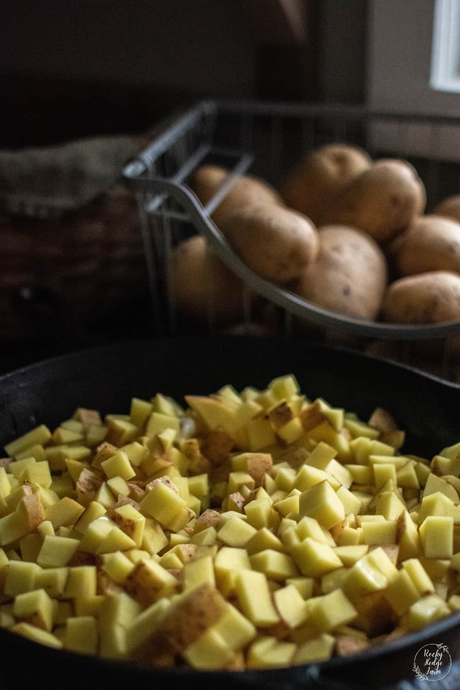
Which one is more in the foreground, pixel [297, 454] or the whole potato at pixel [379, 201]?
Pixel [297, 454]

What depth would a depth sensor at the camera report for pixel [101, 529]? A rough figure will do.
61 cm

What is the depth value of pixel [6, 201]? A rough figure will do.
83 cm

Pixel [261, 17] — depth? A rough figure will do.
107 cm

Distance between the whole potato at pixel [379, 201] and pixel [297, 454] please
A rough figure will do.
25 cm

